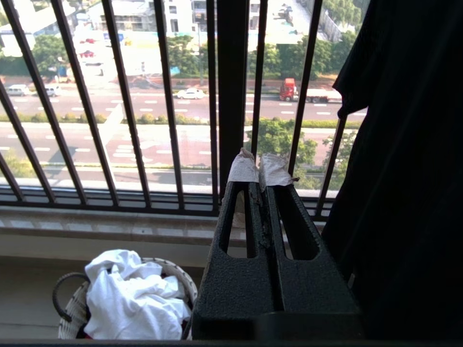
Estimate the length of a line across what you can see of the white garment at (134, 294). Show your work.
Real size ≈ 27.9 cm
Endpoints: (87, 294), (184, 295)
Size in pixels = √((184 − 87)² + (295 − 294)²) = 97 px
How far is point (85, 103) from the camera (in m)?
0.961
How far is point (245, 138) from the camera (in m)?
1.065
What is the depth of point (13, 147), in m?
1.125
